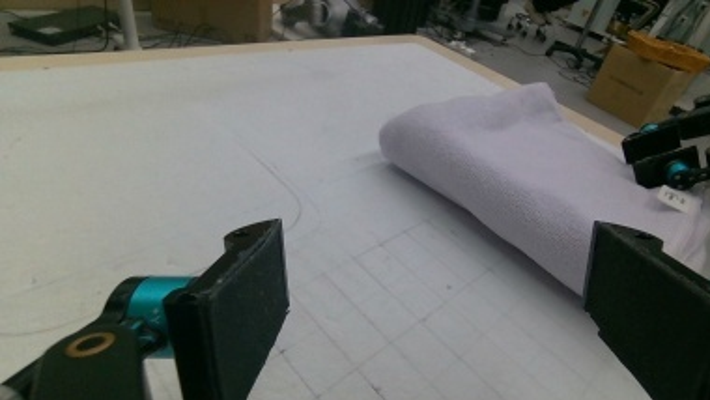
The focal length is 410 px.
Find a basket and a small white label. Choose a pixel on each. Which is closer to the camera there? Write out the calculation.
Basket: pixel (675, 55), depth ≈ 228.2 cm
Small white label: pixel (675, 199), depth ≈ 25.6 cm
Comparison: 25.6 < 228.2
Closer to the camera: small white label
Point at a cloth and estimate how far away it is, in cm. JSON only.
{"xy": [494, 148], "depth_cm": 26.2}
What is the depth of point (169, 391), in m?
0.14
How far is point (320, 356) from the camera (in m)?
0.17
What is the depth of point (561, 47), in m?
3.33
